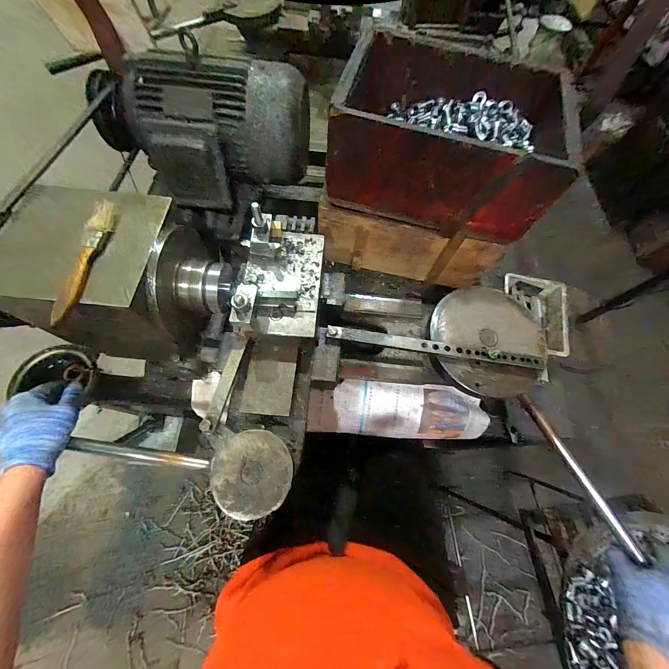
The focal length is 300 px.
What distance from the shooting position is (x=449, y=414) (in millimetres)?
540

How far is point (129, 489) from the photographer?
43.43 inches

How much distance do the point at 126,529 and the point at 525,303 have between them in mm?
1470

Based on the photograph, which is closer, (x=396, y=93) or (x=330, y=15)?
(x=396, y=93)

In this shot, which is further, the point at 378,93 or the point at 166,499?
the point at 166,499

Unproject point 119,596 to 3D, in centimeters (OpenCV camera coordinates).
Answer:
(-72.2, 88.0, 99.8)

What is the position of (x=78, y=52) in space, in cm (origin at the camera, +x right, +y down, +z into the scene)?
(-57.0, -62.8, 66.0)

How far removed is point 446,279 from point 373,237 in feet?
0.632

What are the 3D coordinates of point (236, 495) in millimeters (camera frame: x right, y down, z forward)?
(-117, 193, 356)

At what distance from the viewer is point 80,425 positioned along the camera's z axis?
1.155 meters

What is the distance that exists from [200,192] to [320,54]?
0.694m

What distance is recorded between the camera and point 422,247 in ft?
1.903

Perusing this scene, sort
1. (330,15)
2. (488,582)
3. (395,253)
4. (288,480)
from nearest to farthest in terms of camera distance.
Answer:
(288,480) < (395,253) < (330,15) < (488,582)

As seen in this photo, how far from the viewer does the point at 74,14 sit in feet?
2.057

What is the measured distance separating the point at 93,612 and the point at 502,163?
1.635m

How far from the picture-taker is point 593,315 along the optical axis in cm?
146.9

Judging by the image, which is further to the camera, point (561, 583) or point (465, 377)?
point (561, 583)

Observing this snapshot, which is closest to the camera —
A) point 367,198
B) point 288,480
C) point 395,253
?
point 288,480

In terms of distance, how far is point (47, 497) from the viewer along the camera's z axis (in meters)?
1.048

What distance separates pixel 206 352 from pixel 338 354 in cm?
21.1

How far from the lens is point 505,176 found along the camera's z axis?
0.419 m

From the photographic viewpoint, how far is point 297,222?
1.687 feet

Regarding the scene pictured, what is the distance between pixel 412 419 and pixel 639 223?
6.346 feet
